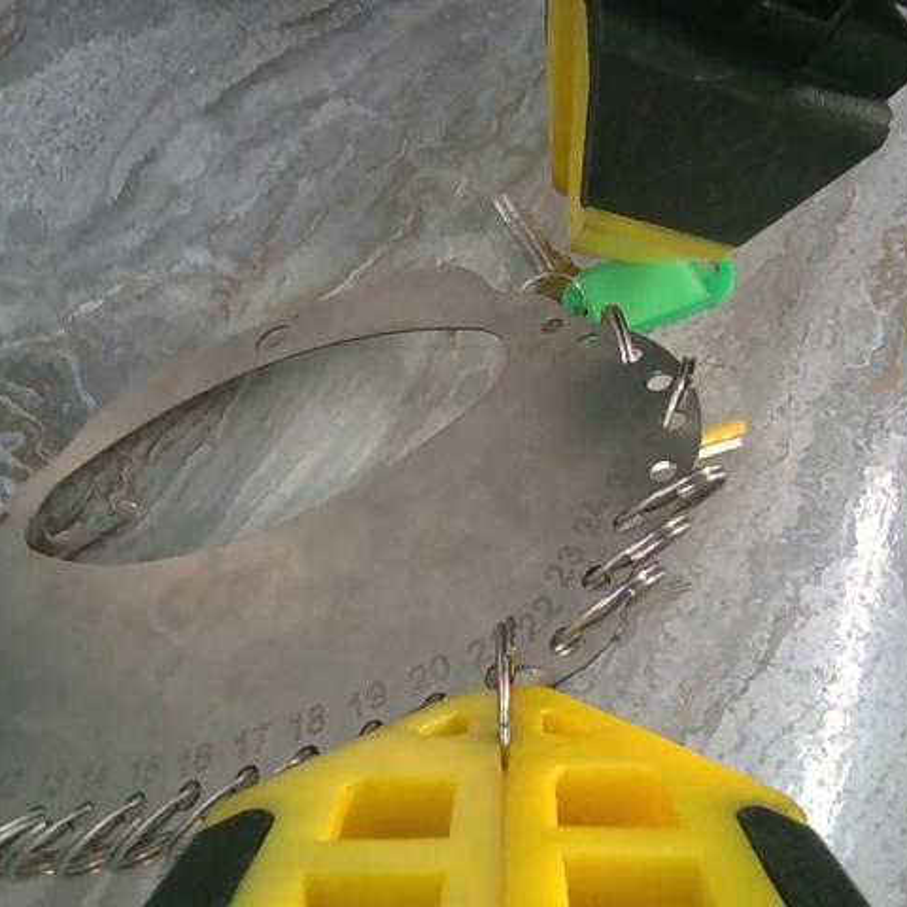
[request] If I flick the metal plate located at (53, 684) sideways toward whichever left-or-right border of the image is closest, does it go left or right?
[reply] Left
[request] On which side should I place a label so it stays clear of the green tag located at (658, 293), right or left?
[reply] Left
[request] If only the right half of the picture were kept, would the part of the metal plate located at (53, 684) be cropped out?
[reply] Yes
